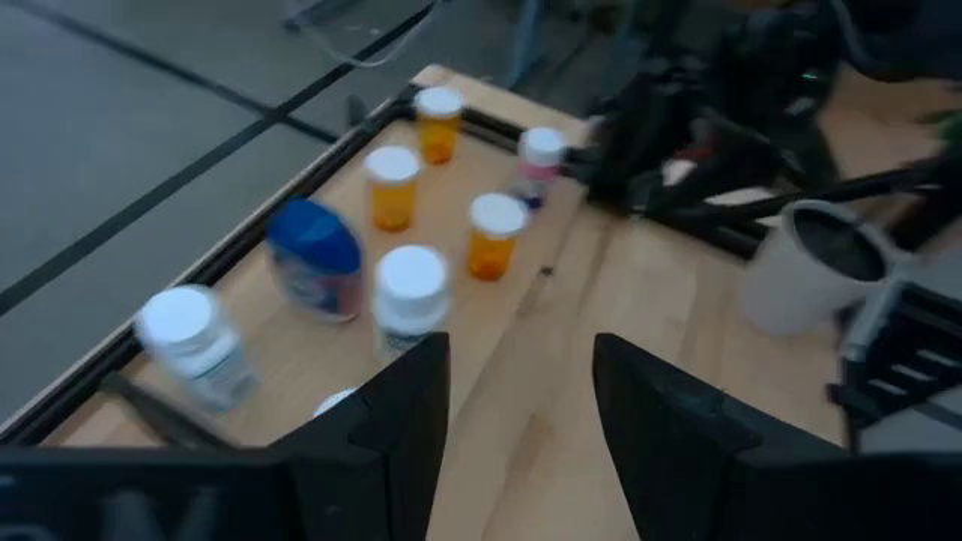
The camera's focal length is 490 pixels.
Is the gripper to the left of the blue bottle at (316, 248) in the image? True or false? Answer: false
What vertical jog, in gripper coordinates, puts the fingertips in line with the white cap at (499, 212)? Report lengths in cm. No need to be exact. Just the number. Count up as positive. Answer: -3
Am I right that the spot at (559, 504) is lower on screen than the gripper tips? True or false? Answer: true
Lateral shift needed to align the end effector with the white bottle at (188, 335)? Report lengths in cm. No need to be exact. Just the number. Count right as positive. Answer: -17
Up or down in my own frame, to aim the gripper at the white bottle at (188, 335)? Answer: down
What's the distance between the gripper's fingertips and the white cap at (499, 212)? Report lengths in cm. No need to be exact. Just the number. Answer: 29
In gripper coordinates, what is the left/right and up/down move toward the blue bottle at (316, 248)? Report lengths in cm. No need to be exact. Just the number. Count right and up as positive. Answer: [-12, -4]
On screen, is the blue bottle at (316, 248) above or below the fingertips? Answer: above
